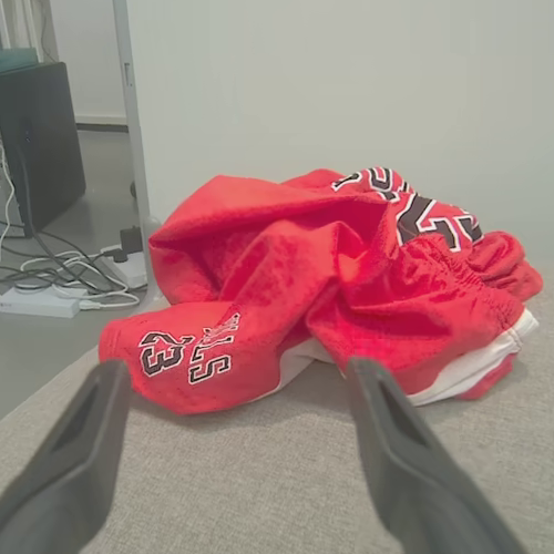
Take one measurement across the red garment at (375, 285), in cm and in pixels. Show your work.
Actual span: about 27.3 cm
Edges: (165, 295), (540, 278)
Span in the image = sqrt((540 - 165)^2 + (295 - 278)^2) = 375 px
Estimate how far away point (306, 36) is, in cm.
75.1
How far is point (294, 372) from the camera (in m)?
0.302
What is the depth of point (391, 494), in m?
0.080
